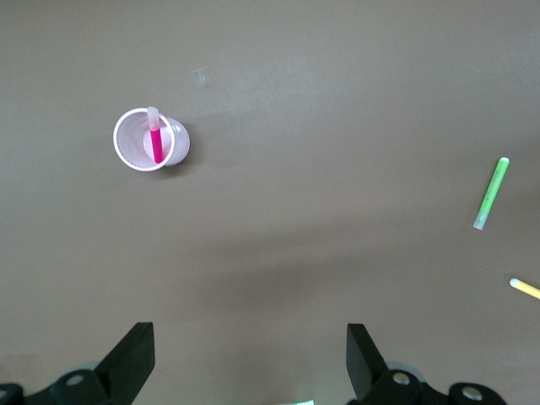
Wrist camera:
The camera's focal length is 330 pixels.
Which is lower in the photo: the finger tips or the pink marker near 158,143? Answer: The finger tips.
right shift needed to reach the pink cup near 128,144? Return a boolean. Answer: False
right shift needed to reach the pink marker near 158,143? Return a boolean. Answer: False
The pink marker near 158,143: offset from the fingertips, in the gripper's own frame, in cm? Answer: 17.0 cm to the left; 13.0 cm up; 36.0 cm forward.
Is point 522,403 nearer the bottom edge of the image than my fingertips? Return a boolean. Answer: True.
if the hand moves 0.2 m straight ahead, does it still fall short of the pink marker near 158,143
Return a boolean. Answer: True
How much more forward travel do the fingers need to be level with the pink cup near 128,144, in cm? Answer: 36.2 cm.
